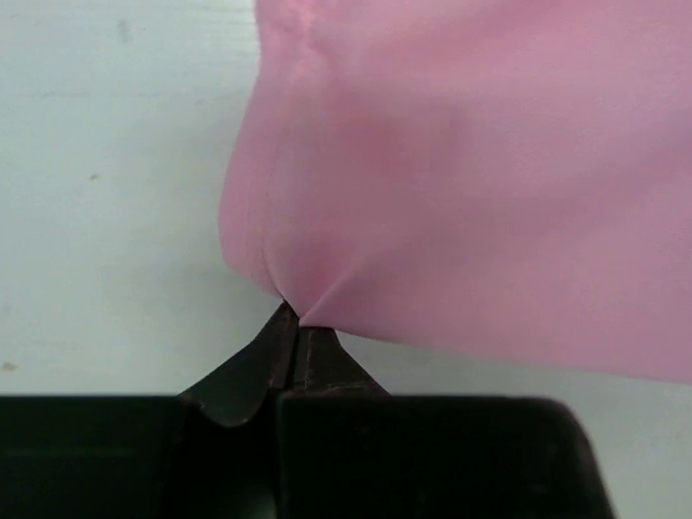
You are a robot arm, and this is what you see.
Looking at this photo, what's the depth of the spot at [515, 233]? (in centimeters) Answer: ~16.9cm
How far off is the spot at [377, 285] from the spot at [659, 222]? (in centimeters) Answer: ~9.5cm
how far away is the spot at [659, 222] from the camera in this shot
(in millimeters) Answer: ~165mm
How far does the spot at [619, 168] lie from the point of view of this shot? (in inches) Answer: ~6.2in
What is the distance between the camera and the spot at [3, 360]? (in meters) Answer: ~0.205m
